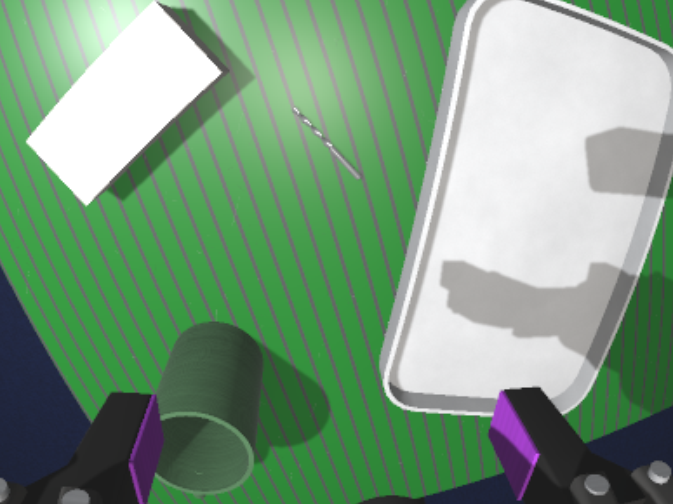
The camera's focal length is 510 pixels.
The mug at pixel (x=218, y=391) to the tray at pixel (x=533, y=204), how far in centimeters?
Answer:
23.6 centimeters
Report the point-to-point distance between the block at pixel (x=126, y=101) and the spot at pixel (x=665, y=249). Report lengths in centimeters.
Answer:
40.1 centimeters
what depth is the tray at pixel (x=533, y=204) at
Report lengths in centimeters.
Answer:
32.9 centimeters
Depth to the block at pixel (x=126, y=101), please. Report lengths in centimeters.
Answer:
25.4 centimeters
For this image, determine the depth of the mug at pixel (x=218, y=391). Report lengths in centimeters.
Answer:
27.7 centimeters
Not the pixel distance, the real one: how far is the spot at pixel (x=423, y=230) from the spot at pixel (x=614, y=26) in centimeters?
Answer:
18.3 centimeters
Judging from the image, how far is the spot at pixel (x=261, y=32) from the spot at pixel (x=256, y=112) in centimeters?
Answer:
4.9 centimeters
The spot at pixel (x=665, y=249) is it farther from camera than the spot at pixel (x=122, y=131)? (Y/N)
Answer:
Y
